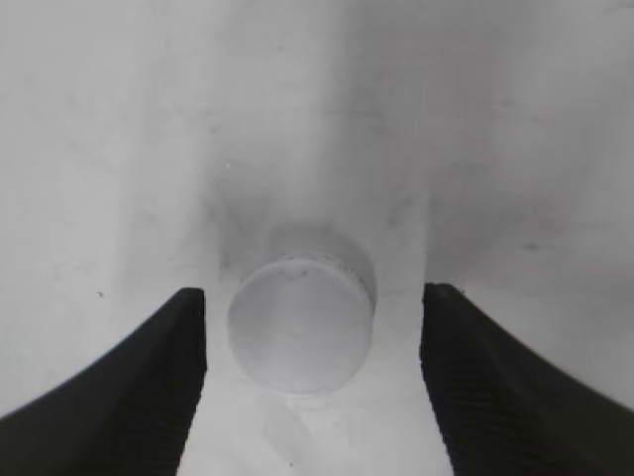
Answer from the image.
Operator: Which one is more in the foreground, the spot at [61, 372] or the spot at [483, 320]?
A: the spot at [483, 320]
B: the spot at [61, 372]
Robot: A
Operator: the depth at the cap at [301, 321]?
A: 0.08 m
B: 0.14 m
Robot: B
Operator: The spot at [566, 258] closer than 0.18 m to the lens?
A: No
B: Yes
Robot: B
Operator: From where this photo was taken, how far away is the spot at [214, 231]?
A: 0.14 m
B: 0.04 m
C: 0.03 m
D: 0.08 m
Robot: A
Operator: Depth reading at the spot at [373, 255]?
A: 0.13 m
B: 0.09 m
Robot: A
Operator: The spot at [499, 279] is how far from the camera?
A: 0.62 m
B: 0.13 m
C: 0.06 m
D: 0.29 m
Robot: B
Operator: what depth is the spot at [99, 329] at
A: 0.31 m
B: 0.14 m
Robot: B
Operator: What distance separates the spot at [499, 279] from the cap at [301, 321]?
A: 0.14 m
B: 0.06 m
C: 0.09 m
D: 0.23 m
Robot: B
